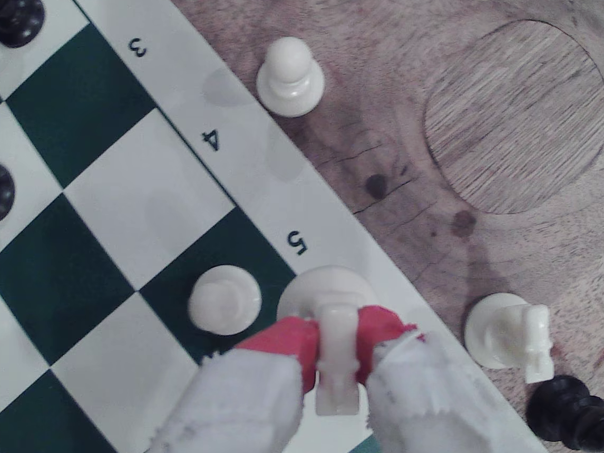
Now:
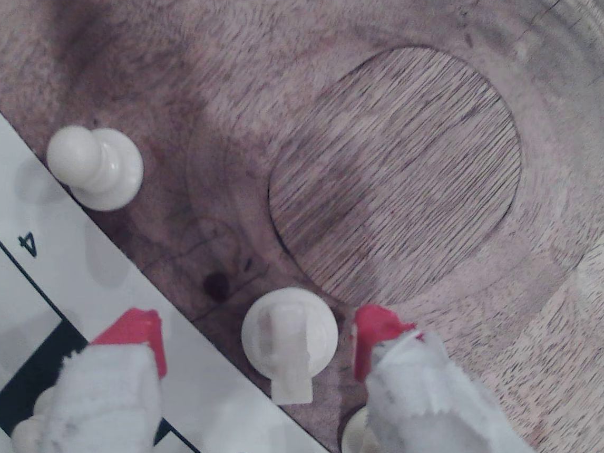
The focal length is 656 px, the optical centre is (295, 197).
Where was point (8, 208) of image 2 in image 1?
[195, 108]
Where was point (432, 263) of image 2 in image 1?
[545, 185]
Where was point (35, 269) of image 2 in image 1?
[214, 161]
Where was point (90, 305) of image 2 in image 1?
[264, 194]
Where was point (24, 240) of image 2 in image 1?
[208, 136]
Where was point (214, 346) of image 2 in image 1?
[370, 235]
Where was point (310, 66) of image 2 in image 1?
[459, 24]
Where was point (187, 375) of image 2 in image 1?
[346, 260]
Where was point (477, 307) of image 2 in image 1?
[576, 225]
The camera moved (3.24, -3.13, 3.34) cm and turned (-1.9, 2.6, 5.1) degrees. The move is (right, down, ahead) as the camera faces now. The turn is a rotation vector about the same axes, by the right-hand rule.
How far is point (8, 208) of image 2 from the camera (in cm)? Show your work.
Same point in image 1: (195, 108)
Lens distortion: too large to triangulate
Depth ≈ 14.9 cm
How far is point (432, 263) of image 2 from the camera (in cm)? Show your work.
Same point in image 1: (545, 185)
Lens distortion: too large to triangulate
Depth ≈ 15.0 cm
